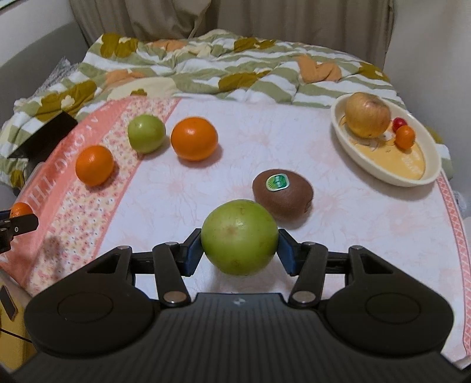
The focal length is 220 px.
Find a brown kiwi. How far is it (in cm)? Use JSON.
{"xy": [282, 194], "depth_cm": 20.1}
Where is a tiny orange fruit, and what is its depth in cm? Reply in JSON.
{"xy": [404, 136], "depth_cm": 26.2}
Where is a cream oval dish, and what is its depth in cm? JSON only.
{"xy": [424, 174], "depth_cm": 24.3}
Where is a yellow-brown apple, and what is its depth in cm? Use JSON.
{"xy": [367, 115], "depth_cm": 25.0}
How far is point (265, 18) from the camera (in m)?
1.081
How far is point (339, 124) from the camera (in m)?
0.305
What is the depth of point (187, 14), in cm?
99.5
